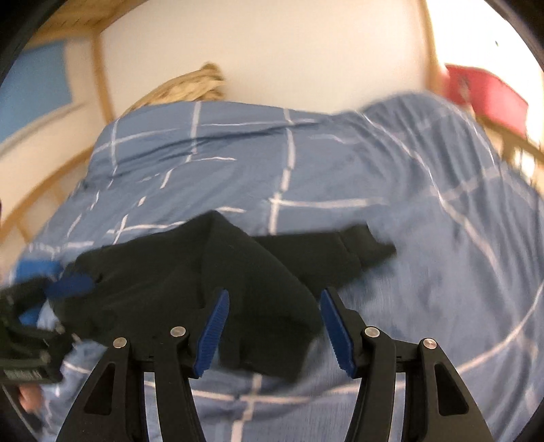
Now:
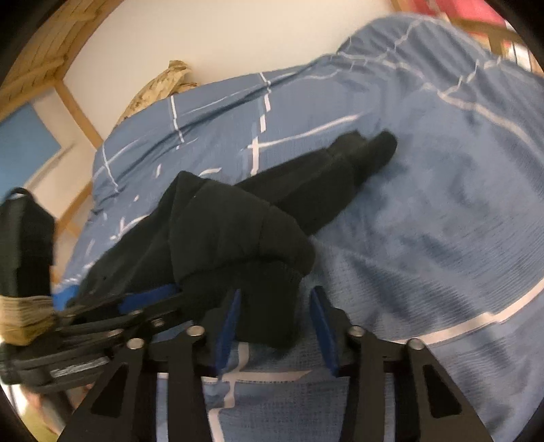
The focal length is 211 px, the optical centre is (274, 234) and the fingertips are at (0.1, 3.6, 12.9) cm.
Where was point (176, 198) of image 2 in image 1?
[210, 239]
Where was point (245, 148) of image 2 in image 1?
[267, 200]
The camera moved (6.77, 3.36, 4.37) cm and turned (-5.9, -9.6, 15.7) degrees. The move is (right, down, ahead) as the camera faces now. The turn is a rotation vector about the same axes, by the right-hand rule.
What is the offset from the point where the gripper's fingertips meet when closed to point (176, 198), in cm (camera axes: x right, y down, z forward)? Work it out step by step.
In image 1: (210, 239)
Lens distortion: too large to triangulate
Depth ≈ 19.0 cm
Right of the camera ≈ -9.7 cm
Down from the camera ≈ -3.6 cm
From the fingertips = (right, down, depth) - fingertips = (-9.7, -3.6, 19.0) - (0.1, 3.6, 12.9) = (-9.8, -7.2, 6.1) cm
Between the fingers? no
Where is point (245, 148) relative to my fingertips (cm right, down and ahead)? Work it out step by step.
In image 1: (267, 200)
Lens distortion: small
Corrected for the turn = (267, 200) rotated by (5.9, 9.6, -15.7) degrees = (290, 176)
Shift in x = 290 - 245 = 45 px
Pixels from centre = 290 - 274 = 16 px
Depth = (focal length · move right - pixels from centre · move ahead) / shift = (211 · 6.77 - 16 · 4.37) / 45 = (1428.47 - 69.92) / 45 = 1358.55 / 45 = 30.2 cm
Right of the camera ≈ -4.4 cm
Down from the camera ≈ -13.2 cm
From the fingertips = (right, down, depth) - fingertips = (-4.4, -13.2, 30.2) - (0.1, 3.6, 12.9) = (-4.5, -16.8, 17.3) cm
Between the fingers? no
